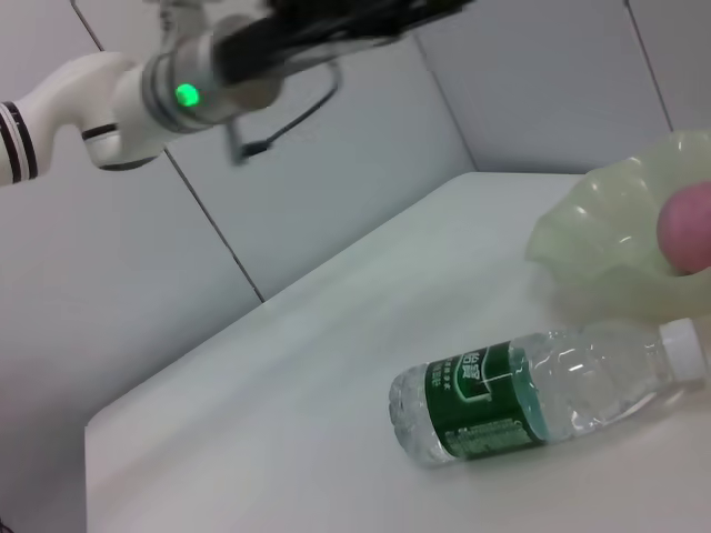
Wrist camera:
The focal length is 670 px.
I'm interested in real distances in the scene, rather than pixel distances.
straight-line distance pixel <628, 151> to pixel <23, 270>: 66.9 cm
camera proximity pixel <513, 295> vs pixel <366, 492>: Pixel <366, 492>
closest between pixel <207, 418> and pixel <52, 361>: Pixel <207, 418>
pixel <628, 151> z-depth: 66.1 cm
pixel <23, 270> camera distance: 78.1 cm
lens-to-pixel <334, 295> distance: 78.4 cm
